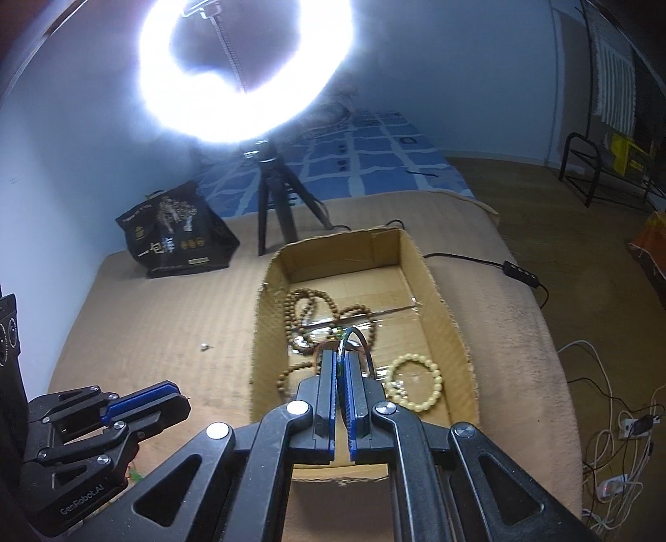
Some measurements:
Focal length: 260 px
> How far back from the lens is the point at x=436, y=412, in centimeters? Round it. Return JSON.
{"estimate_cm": 21}
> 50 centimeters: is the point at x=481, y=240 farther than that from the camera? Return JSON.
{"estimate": false}
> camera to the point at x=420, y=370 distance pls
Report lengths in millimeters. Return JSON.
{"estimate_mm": 241}
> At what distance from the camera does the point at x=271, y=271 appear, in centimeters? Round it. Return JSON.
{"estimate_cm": 30}
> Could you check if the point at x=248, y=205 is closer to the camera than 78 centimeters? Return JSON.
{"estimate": true}
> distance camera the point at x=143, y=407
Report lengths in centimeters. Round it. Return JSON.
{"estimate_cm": 11}
